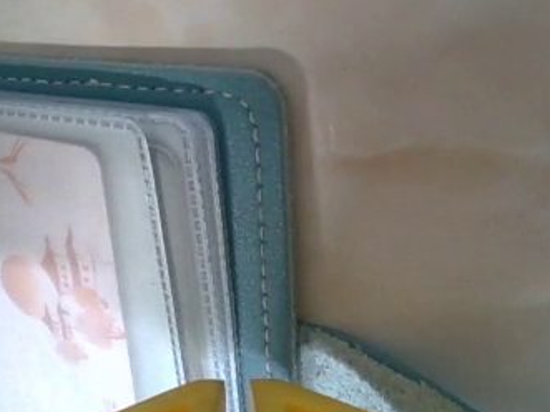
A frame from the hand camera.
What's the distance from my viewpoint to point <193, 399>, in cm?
approximately 8.3 cm
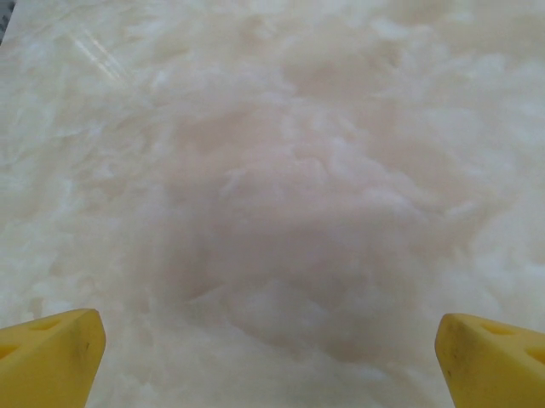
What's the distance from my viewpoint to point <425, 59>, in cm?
approximately 19.1 cm
